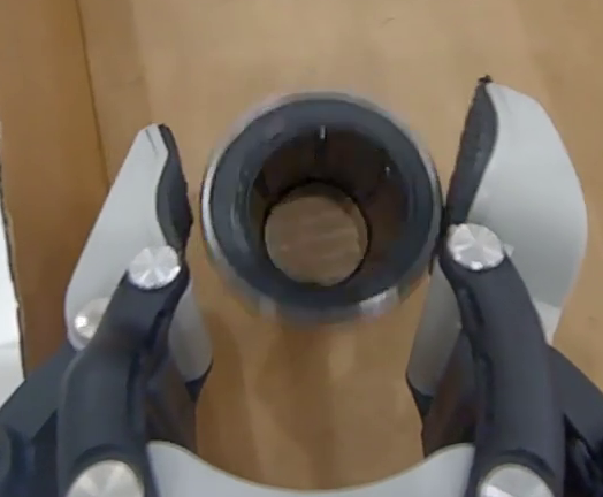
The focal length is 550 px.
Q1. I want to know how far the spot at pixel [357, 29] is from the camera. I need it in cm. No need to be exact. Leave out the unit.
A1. 18

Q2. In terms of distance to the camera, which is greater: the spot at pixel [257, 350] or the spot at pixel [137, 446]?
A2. spot at pixel [257, 350]

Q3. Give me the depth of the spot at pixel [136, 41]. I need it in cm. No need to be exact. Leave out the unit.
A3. 19

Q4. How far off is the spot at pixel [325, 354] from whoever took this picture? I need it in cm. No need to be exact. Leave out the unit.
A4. 18

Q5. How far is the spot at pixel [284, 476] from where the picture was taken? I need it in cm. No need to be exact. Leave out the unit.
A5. 18

